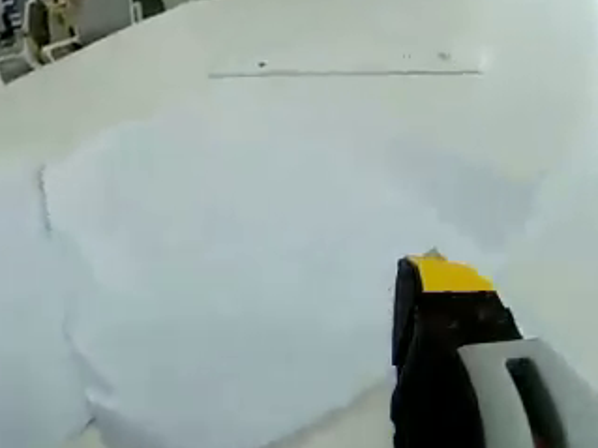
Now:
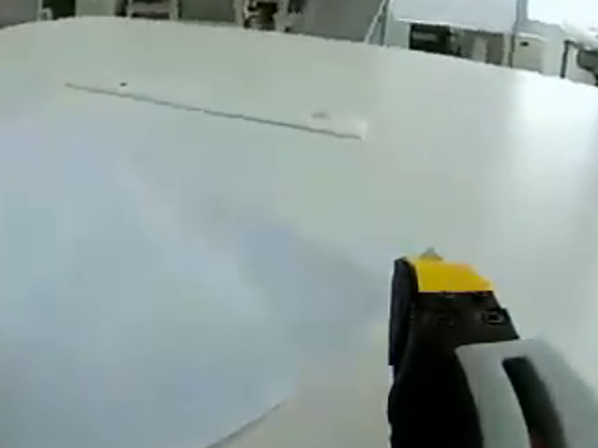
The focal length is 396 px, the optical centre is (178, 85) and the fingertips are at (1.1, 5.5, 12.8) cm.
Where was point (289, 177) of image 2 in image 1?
[433, 118]
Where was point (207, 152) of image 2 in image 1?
[359, 111]
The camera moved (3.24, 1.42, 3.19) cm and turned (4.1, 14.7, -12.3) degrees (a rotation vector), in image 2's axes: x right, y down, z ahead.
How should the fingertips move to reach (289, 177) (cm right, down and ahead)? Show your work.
Same point in image 1: (433, 118)
Lens distortion: too large to triangulate
Estimated depth ≈ 23.3 cm
Right of the camera ≈ 6.8 cm
Down from the camera ≈ 5.7 cm
Offset = (right, down, depth) - fingertips = (6.8, 5.7, 23.3) - (1.1, 5.5, 12.8) = (5.7, 0.2, 10.5) cm
Between the fingers? no
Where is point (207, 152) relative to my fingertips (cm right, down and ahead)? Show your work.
Same point in image 1: (359, 111)
Lens distortion: too large to triangulate
Estimated depth ≈ 26.3 cm
Right of the camera = (x - centre x) · depth / focal length = (207 - 178) · 26.3 / 396 = 1.9 cm
Down from the camera = (y - centre y) · depth / focal length = (152 - 85) · 26.3 / 396 = 4.4 cm
Offset = (right, down, depth) - fingertips = (1.9, 4.4, 26.3) - (1.1, 5.5, 12.8) = (0.8, -1.1, 13.5) cm
Between the fingers? no
